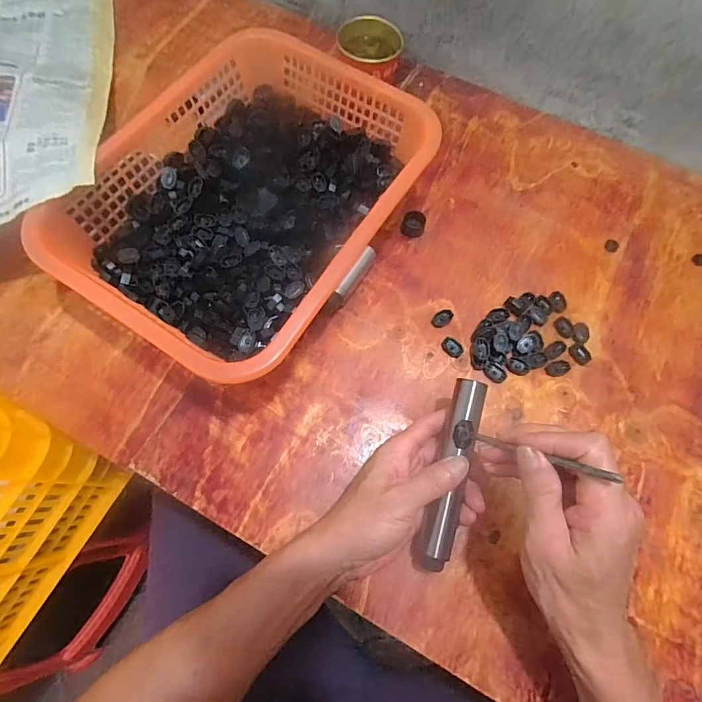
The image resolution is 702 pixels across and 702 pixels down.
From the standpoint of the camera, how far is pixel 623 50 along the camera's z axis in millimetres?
437

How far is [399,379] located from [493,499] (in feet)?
0.448

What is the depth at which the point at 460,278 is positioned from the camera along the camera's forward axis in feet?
1.452

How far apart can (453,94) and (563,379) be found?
1.278ft

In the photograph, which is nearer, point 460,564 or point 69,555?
point 460,564

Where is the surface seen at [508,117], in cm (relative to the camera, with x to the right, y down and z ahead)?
(19.9, -29.5, 52.5)

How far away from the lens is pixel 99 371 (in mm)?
396

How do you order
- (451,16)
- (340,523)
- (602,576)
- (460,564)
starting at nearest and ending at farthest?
(602,576) < (340,523) < (460,564) < (451,16)

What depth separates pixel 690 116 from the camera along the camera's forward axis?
462mm

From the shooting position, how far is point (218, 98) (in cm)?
44.5

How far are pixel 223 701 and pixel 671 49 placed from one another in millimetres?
690

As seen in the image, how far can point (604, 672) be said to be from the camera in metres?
0.247

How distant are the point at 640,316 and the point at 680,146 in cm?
23.3

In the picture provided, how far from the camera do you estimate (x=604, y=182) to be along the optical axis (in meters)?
0.490

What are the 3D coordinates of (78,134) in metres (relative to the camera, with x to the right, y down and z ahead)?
(-0.253, -0.202, 0.387)

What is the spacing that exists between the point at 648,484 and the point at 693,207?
1.079 feet

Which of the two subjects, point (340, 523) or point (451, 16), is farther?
point (451, 16)

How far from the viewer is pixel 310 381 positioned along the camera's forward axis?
0.403 meters

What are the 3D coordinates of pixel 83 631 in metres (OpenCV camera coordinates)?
(-0.484, 0.508, 0.754)

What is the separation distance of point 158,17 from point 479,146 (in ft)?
1.524

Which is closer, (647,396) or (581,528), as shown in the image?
(581,528)

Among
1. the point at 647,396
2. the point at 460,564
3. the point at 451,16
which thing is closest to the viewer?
the point at 460,564

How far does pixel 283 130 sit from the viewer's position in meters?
0.446
